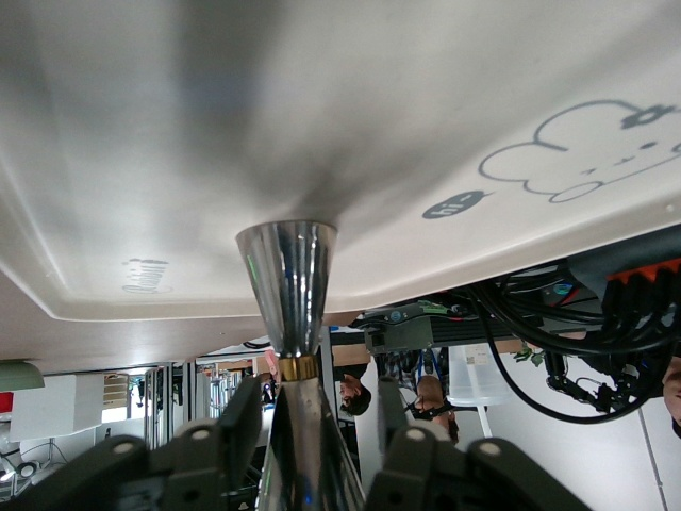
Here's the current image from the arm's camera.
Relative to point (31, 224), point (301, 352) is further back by 28 mm.
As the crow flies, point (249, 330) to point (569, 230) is 508 mm.
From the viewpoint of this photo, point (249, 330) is 618 mm away.
